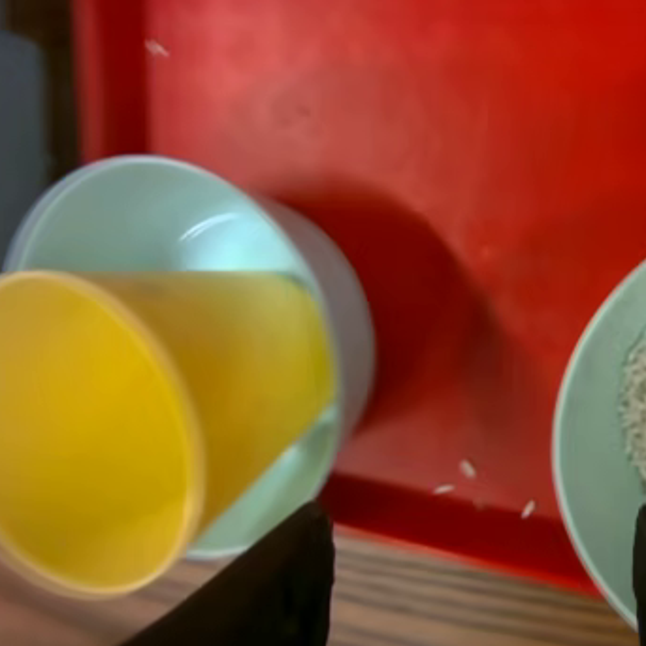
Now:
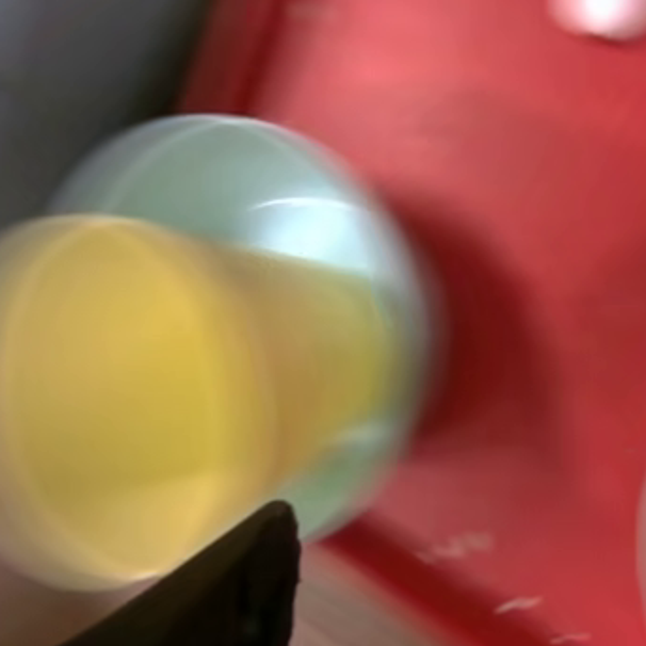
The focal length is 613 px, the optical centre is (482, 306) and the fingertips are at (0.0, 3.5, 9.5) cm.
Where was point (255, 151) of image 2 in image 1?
[158, 183]
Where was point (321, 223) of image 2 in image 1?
[242, 233]
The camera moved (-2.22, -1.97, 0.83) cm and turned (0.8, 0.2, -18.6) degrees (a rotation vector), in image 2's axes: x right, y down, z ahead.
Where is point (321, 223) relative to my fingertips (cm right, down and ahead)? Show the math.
In image 1: (242, 233)
Lens distortion: small
With the camera's turn undone = (242, 233) rotated by (-0.8, -0.2, 18.6) degrees = (275, 168)
Disparity in y = 168 − 223 = -55 px
Pixels from centre = 168 − 306 = -138 px
Depth = (focal length × move down − pixels from centre × move ahead) ÷ disparity = (613 × (-1.97) − (-138) × 0.83) ÷ (-55) = (-1207.61 − (-114.54)) ÷ (-55) = -1093.07 ÷ (-55) = 19.9 cm
Right of the camera = (x − centre x) × depth ÷ focal length = (321 − 482) × 19.9 ÷ 613 = -5.2 cm
Down from the camera = (y − centre y) × depth ÷ focal length = (223 − 306) × 19.9 ÷ 613 = -2.7 cm
From the fingertips = (right, down, depth) − fingertips = (-5.2, -2.7, 19.9) − (0.0, 3.5, 9.5) = (-5.2, -6.2, 10.4) cm
Would closing now pinch that exact spot? no
